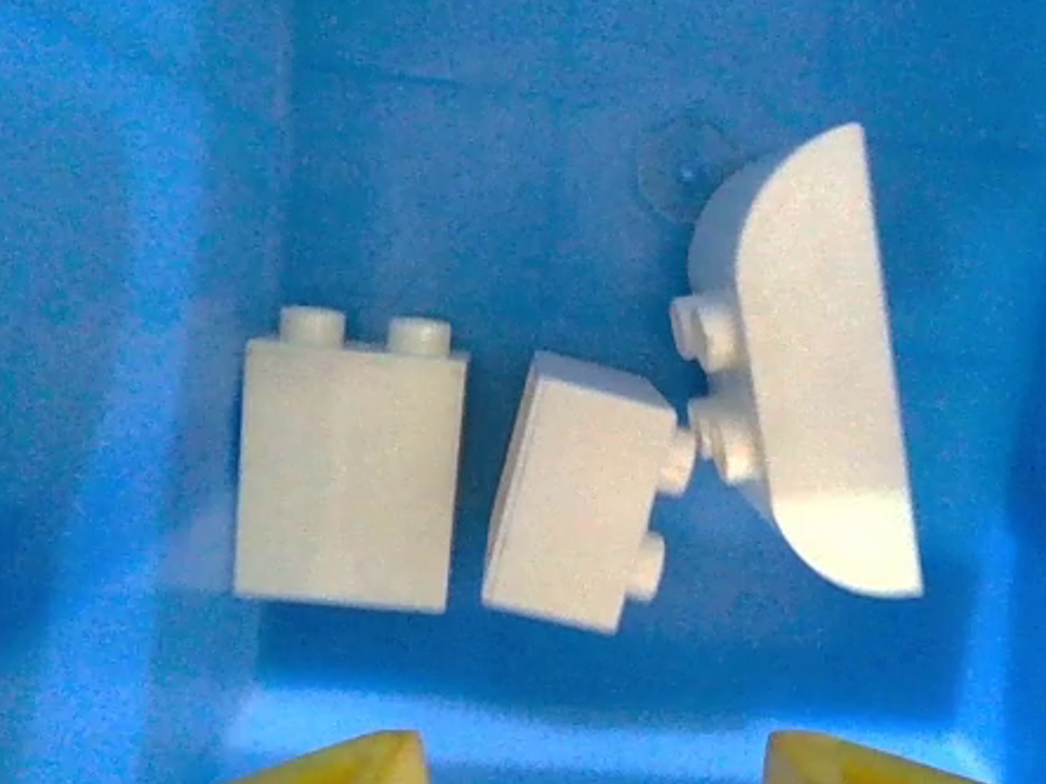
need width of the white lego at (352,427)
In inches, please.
About 1.2 in.

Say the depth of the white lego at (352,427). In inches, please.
About 5.2 in.

